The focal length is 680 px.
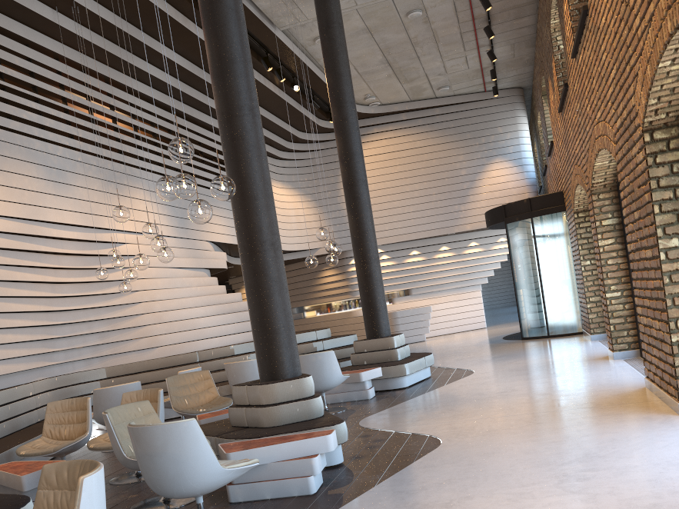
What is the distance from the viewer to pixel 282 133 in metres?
16.8

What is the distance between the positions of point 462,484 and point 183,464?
1769 mm

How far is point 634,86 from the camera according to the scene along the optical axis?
5450 millimetres

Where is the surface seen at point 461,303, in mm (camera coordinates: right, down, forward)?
(3495, 1404, 19451)

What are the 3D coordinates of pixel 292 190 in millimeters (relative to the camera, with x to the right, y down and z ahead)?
(-1227, -1650, 17992)

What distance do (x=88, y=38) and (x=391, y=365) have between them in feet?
20.1

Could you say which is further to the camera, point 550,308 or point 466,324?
point 466,324

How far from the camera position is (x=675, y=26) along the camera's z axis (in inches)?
162

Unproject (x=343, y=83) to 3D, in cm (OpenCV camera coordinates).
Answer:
(5, -247, 1028)

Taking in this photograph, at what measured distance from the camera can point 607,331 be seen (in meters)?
9.25

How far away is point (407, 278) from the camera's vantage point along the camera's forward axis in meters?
19.0

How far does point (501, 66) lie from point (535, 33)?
1792 mm

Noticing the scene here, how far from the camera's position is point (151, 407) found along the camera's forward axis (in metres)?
5.25

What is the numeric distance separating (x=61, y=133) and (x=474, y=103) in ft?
38.2

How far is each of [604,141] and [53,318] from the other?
23.5 feet

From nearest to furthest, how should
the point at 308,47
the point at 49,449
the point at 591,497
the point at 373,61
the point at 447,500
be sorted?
the point at 591,497 → the point at 447,500 → the point at 49,449 → the point at 308,47 → the point at 373,61

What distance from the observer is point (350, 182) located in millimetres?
10180

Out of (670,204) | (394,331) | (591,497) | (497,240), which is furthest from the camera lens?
(497,240)

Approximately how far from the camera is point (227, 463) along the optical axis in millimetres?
4209

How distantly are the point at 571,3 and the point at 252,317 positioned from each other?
5909 mm

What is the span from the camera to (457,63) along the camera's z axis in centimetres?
1564

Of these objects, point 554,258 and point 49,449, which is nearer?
point 49,449

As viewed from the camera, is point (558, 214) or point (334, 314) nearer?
point (558, 214)
